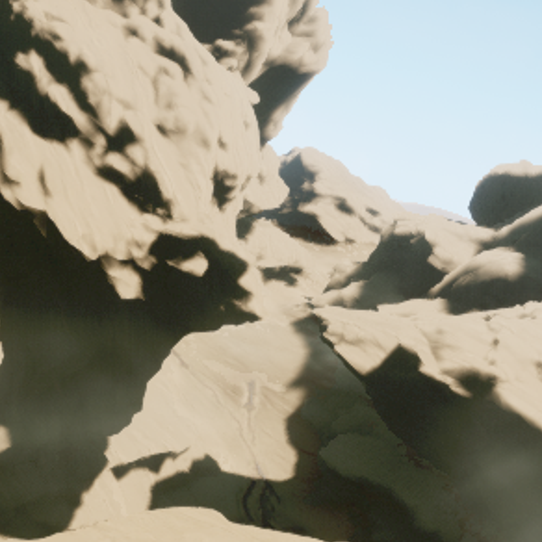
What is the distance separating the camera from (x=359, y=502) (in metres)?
52.9

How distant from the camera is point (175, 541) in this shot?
24.4 metres

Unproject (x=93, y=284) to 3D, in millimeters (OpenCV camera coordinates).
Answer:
(-12385, 941, 42908)

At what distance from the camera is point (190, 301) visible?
4389 cm

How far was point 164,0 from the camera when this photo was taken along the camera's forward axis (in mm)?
54026

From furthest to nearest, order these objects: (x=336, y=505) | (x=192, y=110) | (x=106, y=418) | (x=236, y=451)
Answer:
(x=236, y=451), (x=336, y=505), (x=192, y=110), (x=106, y=418)

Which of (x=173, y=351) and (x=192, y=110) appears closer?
(x=192, y=110)

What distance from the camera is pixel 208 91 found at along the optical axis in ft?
165

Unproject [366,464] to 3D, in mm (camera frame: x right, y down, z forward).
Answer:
(8854, 17625, 53790)

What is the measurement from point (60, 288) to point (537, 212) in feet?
204

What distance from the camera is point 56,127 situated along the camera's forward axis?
43.2 m

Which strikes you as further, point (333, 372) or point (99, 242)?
point (333, 372)

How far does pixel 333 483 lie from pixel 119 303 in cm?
2746

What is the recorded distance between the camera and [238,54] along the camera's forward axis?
66569mm

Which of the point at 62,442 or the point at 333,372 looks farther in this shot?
the point at 333,372

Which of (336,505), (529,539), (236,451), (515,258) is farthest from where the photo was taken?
(515,258)

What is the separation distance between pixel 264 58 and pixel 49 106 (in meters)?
33.4

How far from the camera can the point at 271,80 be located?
258 ft

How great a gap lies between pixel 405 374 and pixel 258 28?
42713 mm

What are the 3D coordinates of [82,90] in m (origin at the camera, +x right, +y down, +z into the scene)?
(-13.51, -13.16, 43.94)

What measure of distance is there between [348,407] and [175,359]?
20.9m

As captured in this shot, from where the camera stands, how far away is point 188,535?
2469 centimetres

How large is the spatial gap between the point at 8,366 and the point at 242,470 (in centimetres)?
2760
